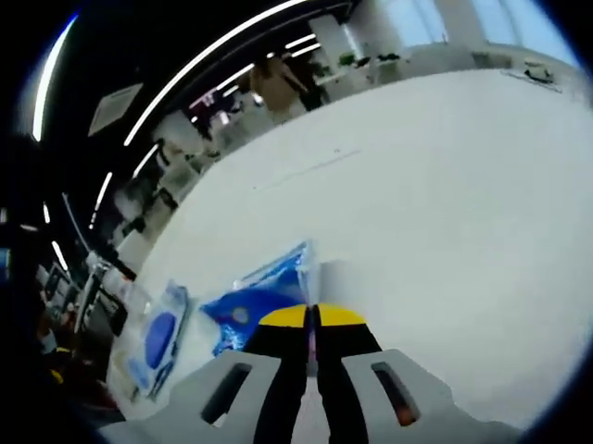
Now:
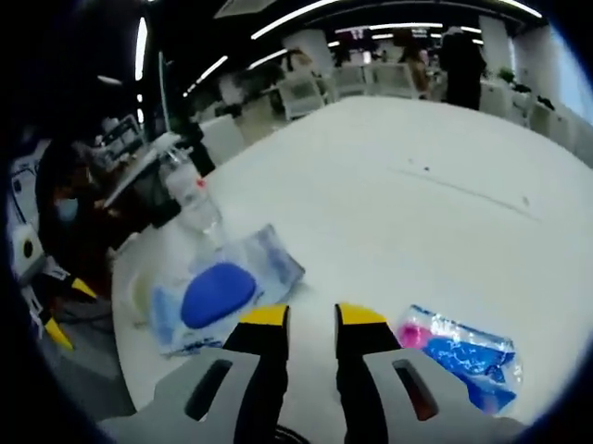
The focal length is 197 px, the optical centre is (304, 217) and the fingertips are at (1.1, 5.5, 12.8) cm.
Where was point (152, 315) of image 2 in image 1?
[133, 377]
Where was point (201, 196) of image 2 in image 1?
[129, 286]
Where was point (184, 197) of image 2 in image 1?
[119, 291]
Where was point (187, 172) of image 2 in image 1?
[114, 272]
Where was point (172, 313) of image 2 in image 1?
[142, 367]
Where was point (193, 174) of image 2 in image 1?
[118, 273]
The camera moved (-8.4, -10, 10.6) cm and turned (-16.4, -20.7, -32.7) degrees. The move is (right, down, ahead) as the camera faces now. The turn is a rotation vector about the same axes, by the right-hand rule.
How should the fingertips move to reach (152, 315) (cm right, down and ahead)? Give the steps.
Match in image 1: (133, 377)
Lens distortion: too large to triangulate
Estimated depth: about 16.7 cm
Right of the camera: about -19.1 cm
Down from the camera: about 12.4 cm
From the fingertips = (right, down, depth) - fingertips = (-19.1, 12.4, 16.7) - (1.1, 5.5, 12.8) = (-20.2, 6.9, 3.9) cm
Would closing now pinch that exact spot? no
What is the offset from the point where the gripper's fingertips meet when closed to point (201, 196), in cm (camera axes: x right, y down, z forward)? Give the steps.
Match in image 1: (129, 286)
Lens distortion: too large to triangulate
Estimated depth: about 26.5 cm
Right of the camera: about -15.4 cm
Down from the camera: about -3.1 cm
From the fingertips = (right, down, depth) - fingertips = (-15.4, -3.1, 26.5) - (1.1, 5.5, 12.8) = (-16.5, -8.6, 13.7) cm
Would closing now pinch that exact spot? no
